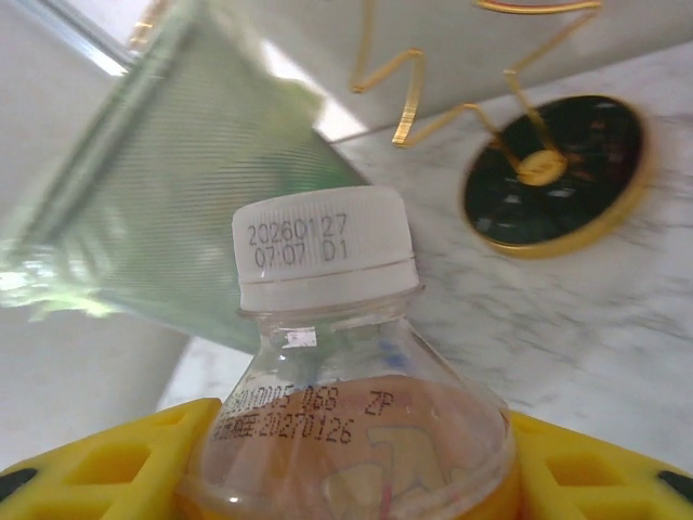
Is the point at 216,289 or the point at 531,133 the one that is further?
the point at 531,133

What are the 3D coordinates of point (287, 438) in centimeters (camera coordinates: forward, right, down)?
(6.3, -0.9, 2.6)

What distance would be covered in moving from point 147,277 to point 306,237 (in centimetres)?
24.9

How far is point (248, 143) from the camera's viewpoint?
0.283 metres

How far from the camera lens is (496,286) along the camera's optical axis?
1.177 feet

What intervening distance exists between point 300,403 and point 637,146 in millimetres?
345

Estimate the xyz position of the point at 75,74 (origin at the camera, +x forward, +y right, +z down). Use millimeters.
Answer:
(641, -412, -288)

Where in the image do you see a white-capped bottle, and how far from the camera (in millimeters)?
(335,412), 65 millimeters

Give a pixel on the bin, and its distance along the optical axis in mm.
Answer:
(178,189), 255 mm

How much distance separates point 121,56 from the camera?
2.163ft

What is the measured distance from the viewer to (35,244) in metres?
0.243

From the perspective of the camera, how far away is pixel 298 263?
0.074m

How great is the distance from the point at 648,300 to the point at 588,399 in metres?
0.076

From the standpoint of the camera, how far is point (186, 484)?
6.8 cm

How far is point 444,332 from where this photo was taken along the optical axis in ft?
1.224

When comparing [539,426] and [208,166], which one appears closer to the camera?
[539,426]

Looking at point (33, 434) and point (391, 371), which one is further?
point (33, 434)

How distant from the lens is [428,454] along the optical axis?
0.201ft

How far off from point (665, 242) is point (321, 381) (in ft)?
1.020
